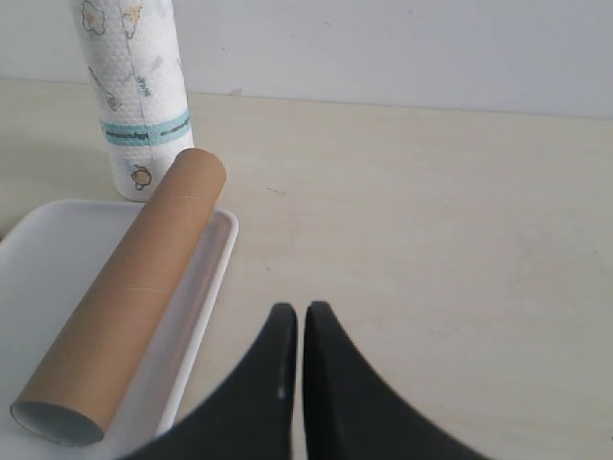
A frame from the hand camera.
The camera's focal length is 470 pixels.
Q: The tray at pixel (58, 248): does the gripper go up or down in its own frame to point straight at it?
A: To aim directly at the tray at pixel (58, 248), the end effector must shift, in its own frame, down.
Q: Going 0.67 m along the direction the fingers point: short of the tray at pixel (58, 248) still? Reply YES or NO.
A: NO
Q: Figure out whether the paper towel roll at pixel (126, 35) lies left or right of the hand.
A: I'd say left.
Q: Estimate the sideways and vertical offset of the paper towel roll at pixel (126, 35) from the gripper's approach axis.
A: Move the gripper 13.9 cm to the left and 6.9 cm up.
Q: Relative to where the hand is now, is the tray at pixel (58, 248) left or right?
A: Left, judging by the image.
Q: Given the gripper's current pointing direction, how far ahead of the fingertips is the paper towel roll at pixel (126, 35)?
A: 30.7 cm in the pointing direction.
